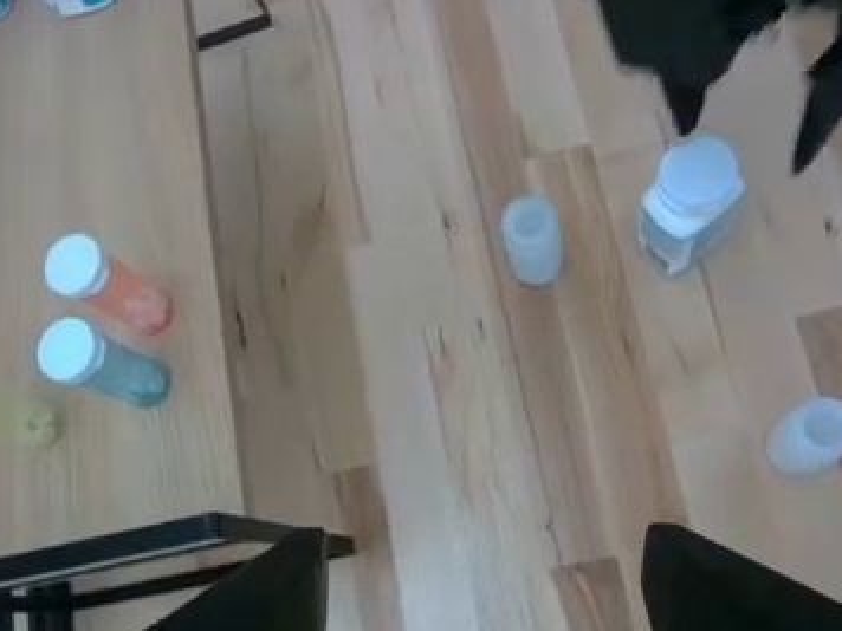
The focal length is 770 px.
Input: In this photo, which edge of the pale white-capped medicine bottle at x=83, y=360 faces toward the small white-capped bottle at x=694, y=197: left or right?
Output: right
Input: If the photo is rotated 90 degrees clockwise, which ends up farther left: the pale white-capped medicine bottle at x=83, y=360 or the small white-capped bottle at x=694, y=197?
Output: the pale white-capped medicine bottle
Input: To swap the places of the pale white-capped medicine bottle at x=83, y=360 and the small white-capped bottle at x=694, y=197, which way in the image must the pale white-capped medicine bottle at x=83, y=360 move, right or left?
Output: right
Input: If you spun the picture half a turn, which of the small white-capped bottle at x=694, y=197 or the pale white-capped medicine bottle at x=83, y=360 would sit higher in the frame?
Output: the pale white-capped medicine bottle
